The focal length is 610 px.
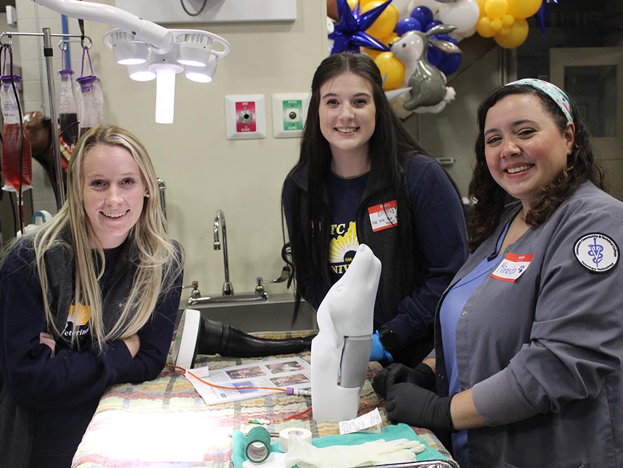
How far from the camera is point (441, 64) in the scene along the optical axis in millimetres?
4082

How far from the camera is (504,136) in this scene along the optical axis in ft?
4.27

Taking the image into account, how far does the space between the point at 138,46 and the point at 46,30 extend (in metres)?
0.96

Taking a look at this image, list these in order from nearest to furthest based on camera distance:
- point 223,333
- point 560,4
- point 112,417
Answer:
1. point 112,417
2. point 223,333
3. point 560,4

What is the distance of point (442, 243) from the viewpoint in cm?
183

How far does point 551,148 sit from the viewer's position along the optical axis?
1256 millimetres

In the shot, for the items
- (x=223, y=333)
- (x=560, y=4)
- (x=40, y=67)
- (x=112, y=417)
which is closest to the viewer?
(x=112, y=417)

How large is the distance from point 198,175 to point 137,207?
1043 millimetres

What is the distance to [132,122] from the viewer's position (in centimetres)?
257

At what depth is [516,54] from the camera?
19.3 feet

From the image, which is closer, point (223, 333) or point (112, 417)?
point (112, 417)

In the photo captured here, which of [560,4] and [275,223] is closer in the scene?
[275,223]

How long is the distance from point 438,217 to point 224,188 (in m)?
1.14

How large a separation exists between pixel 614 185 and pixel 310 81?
156 centimetres

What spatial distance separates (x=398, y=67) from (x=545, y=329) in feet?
9.31

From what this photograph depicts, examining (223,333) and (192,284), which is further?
(192,284)

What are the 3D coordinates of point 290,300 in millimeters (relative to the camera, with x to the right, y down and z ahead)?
(-87, 284, 2608)

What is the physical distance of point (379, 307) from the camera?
6.17ft

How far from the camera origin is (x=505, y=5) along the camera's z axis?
414 centimetres

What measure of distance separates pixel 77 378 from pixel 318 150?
95 cm

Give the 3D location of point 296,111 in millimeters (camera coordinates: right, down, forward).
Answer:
(-66, -529, 2638)

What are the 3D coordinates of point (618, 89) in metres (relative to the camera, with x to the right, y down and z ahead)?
(3.14, -1.47, 6.22)

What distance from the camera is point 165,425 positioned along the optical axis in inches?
52.6
